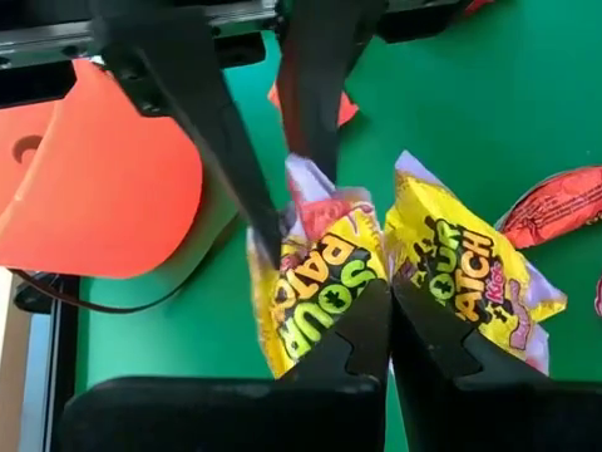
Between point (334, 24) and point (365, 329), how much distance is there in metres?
0.089

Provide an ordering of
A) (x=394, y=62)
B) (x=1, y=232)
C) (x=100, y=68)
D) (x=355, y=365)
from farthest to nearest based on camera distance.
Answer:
(x=100, y=68)
(x=394, y=62)
(x=1, y=232)
(x=355, y=365)

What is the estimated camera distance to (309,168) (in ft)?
0.413

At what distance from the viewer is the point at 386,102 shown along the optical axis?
276 mm

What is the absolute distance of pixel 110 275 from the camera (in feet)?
1.170

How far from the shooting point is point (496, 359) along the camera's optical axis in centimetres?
6.1

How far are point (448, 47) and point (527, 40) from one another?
0.049 meters

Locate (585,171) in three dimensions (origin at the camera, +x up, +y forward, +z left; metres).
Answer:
(0.024, 0.170, -0.127)

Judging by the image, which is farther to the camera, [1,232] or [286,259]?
[1,232]

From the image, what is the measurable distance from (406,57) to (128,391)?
11.35 inches

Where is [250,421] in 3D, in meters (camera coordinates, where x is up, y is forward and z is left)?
(-0.017, 0.036, 0.004)

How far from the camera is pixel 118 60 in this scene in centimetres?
11.3

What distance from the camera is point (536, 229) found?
171mm

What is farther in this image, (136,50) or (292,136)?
(292,136)

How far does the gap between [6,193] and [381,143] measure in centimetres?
32.5

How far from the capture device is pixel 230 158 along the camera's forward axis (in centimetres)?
12.0

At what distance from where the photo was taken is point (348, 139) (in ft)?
0.943

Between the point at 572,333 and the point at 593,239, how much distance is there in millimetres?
45

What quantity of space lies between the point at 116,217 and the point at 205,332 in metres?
0.106

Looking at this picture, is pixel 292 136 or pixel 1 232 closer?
pixel 292 136

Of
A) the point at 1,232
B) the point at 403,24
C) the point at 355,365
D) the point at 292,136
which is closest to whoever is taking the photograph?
the point at 355,365

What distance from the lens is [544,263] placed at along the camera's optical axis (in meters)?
0.186

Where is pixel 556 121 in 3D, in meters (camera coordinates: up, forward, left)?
(0.056, 0.203, -0.135)
